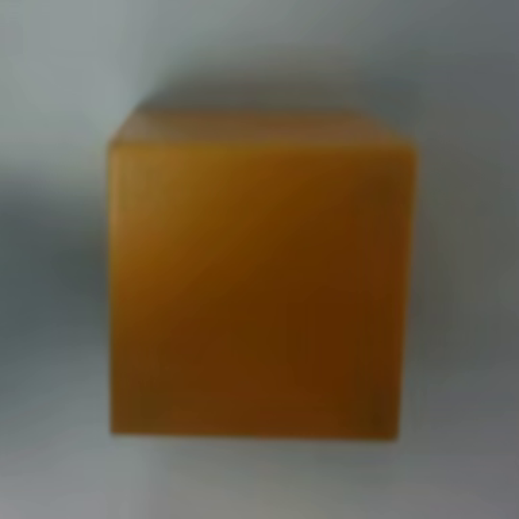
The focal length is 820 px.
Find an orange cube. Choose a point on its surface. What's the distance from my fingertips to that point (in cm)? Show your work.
Where the fingertips would meet: at (190, 400), depth ≈ 12.0 cm
Orange cube: at (260, 276), depth ≈ 10.7 cm
Forward = object depth − fingertip depth = 10.7 − 12.0 = -1.3 cm
Right of the fingertips ≈ 0.9 cm
Down from the fingertips ≈ -1.9 cm
Total distance = √(forward² + right² + down²) = √((-1.3)² + 0.9² + (-1.9)²) = 2.5 cm
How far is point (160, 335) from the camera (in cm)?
10.8
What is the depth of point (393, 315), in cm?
10.8
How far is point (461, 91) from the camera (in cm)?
14.5
